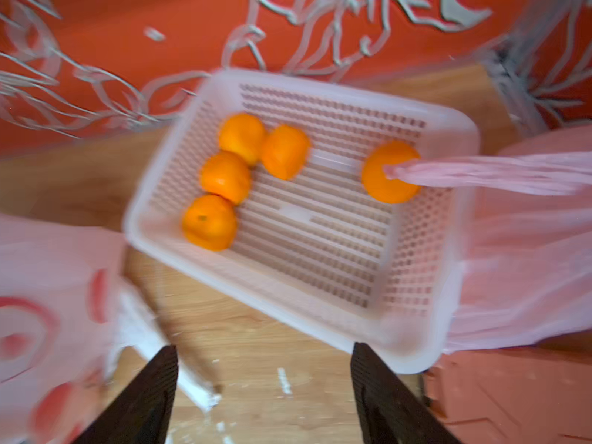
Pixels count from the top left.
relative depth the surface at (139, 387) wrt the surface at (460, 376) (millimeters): -193
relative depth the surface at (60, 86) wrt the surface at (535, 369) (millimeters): 134
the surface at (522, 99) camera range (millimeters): 436
